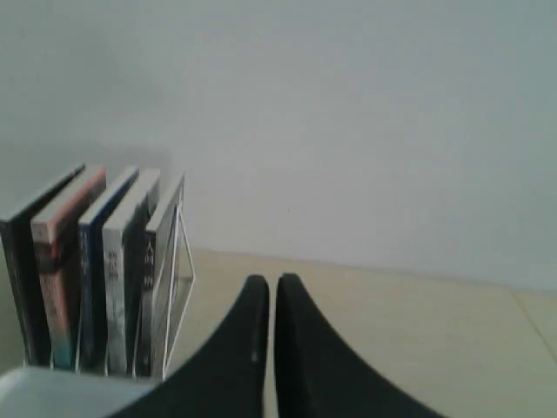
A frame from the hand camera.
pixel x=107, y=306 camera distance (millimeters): 451
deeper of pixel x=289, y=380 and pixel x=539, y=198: pixel x=539, y=198
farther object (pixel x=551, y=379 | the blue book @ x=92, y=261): pixel x=551, y=379
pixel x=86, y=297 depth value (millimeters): 453
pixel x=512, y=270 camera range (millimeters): 699
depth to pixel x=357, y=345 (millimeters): 568
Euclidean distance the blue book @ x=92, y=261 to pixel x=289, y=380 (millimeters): 394
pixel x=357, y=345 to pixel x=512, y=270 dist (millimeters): 312
